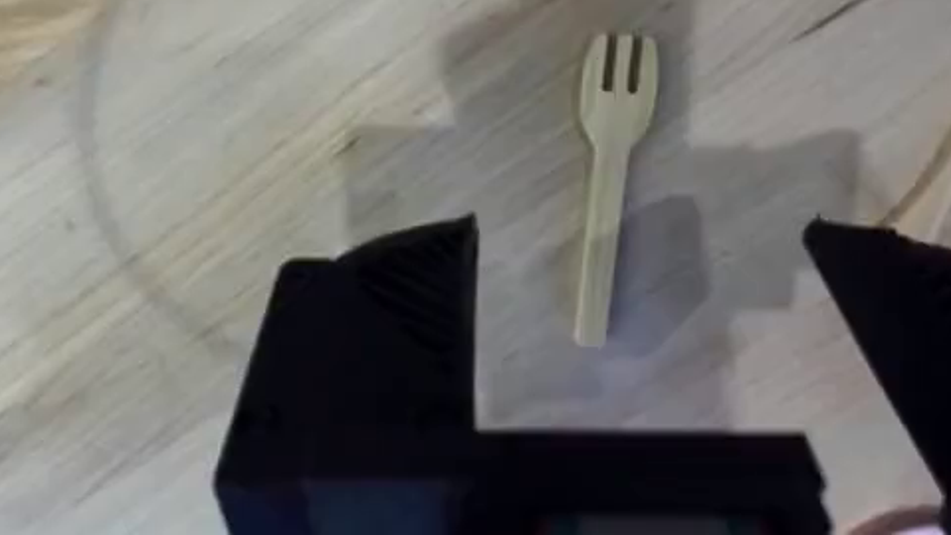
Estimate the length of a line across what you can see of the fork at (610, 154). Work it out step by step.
True size ≈ 11.5 cm
Endpoints: (590, 346), (624, 35)
Size in the image = sqrt((624 - 590)^2 + (346 - 35)^2) = 313 px
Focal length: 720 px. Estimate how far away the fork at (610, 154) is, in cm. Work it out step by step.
Depth = focal length * true size / size in the image = 720 * 11.5 / 313 = 26.5 cm
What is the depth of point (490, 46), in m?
0.25
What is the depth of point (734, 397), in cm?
28.0
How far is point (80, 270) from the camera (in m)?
0.26
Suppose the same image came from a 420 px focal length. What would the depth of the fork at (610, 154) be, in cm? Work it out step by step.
Depth = focal length * true size / size in the image = 420 * 11.5 / 313 = 15.4 cm
